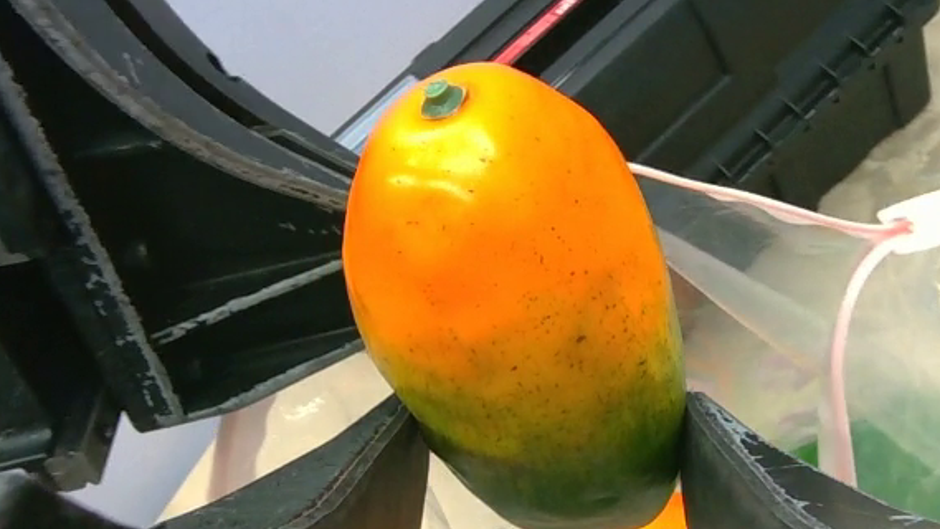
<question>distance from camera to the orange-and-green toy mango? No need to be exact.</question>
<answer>Around 4 in.</answer>
